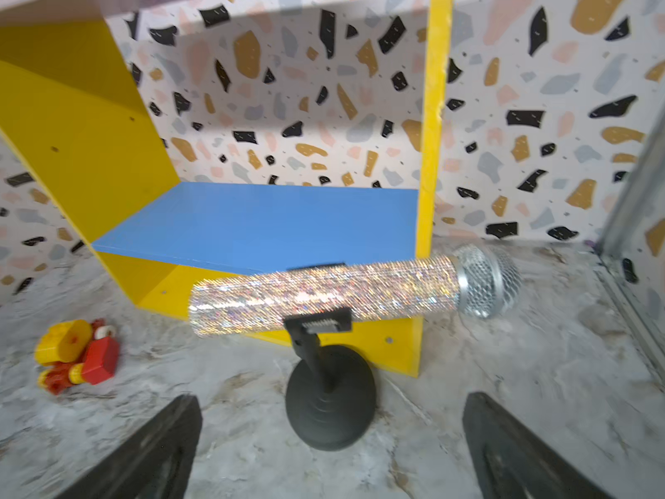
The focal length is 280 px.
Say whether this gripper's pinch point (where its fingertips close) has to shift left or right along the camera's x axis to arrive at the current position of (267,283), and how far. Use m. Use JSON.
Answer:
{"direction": "left", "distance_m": 0.047}

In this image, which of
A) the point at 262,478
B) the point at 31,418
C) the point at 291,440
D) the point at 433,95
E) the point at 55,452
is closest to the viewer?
the point at 433,95

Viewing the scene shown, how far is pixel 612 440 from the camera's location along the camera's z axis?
0.282m

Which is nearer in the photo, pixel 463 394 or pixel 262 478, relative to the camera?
pixel 262 478

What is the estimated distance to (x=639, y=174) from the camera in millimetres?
422

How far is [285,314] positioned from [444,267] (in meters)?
0.114

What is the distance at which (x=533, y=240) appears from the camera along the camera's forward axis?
0.533 meters

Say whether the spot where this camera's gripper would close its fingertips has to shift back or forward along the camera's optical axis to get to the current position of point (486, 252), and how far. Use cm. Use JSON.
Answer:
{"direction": "forward", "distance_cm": 9.6}

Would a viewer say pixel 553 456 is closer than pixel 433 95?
Yes

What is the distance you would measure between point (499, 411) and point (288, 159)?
0.553 meters

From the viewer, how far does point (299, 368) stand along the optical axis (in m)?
0.366

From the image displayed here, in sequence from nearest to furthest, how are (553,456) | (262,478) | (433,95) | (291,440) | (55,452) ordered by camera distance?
1. (553,456)
2. (433,95)
3. (262,478)
4. (291,440)
5. (55,452)

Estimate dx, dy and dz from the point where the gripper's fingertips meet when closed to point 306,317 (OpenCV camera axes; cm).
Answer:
(-1.9, -0.7, 9.5)

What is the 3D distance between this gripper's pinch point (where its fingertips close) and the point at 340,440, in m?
0.250

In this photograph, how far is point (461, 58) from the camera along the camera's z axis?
0.405 m

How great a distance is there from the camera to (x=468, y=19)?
377 millimetres

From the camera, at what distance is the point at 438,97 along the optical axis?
170mm

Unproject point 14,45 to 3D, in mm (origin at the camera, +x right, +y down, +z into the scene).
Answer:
(-384, -230, 336)

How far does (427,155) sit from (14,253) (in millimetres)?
907

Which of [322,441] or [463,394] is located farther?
[463,394]

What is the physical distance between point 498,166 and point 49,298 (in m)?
0.917

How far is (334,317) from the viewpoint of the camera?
19.0cm

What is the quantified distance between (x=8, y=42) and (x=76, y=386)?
429 mm

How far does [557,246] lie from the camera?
1.630 feet

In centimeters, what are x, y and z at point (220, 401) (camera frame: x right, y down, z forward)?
(-14.8, 18.7, 37.1)

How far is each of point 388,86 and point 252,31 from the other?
0.232 m

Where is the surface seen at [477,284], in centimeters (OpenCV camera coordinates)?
(9.6, 2.2, 18.4)
